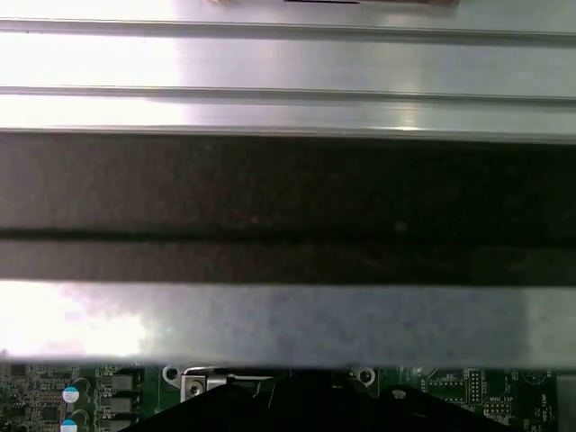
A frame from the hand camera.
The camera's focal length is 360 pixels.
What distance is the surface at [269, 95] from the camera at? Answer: Around 20.8 centimeters
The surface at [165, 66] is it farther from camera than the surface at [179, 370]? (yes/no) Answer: Yes
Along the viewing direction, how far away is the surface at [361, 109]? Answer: Around 21.0 centimeters
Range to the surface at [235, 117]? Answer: Around 21.0 centimeters
